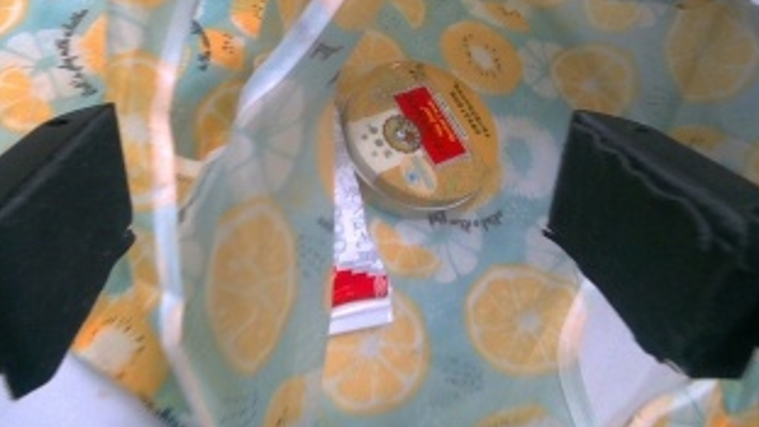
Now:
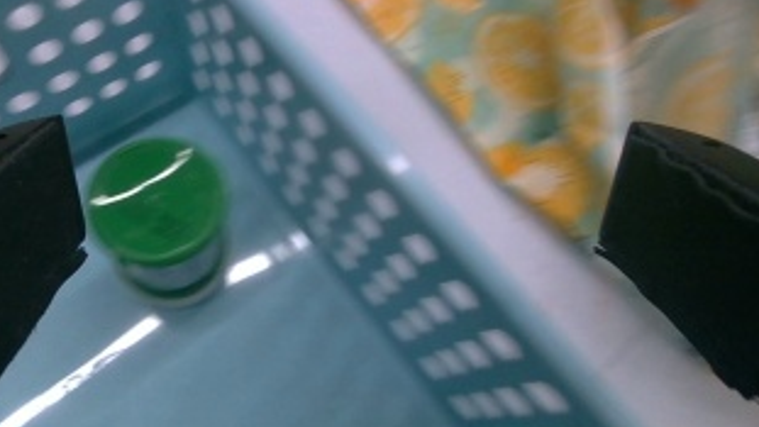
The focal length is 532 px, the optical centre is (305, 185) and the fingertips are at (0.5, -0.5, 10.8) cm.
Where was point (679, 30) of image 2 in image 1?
[214, 166]
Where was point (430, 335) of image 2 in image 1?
out of view
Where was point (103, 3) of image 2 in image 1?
out of view
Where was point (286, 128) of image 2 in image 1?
out of view
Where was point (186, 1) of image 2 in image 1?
out of view
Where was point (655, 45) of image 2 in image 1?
[201, 181]
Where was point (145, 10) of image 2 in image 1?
out of view
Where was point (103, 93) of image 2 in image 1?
out of view
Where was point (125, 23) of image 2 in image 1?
out of view
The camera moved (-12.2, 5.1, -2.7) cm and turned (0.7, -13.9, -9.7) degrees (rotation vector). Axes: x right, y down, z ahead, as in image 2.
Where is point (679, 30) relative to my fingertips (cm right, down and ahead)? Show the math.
In image 1: (214, 166)
Lens distortion: small
Without the rotation = (214, 166) rotated by (-0.7, 13.9, 9.7) degrees = (347, 169)
Disparity in x = 347 - 679 = -332 px
Pixels from centre = 347 - 305 = 42 px
Depth = (focal length * move right - pixels from centre * move ahead) / disparity = (532 * (-12.2) - 42 * (-2.7)) / (-332) = (-6490.4 - (-113.4)) / (-332) = -6377 / (-332) = 19.2 cm
Right of the camera ≈ 13.7 cm
Down from the camera ≈ -5.7 cm
From the fingertips = (right, down, depth) - fingertips = (13.7, -5.7, 19.2) - (0.5, -0.5, 10.8) = (13.2, -5.2, 8.4) cm
Would closing now pinch that exact spot? no
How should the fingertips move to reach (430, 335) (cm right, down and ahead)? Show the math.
In image 1: out of view, so can't triangulate
Estimated depth ≈ 15.7 cm
Right of the camera = (x - centre x) * depth / focal length = (430 - 305) * 15.7 / 532 = 3.7 cm
Down from the camera = (y - centre y) * depth / focal length = (335 - 185) * 15.7 / 532 = 4.4 cm
From the fingertips = (right, down, depth) - fingertips = (3.7, 4.4, 15.7) - (0.5, -0.5, 10.8) = (3.2, 4.9, 4.9) cm
Would closing now pinch that exact spot? no
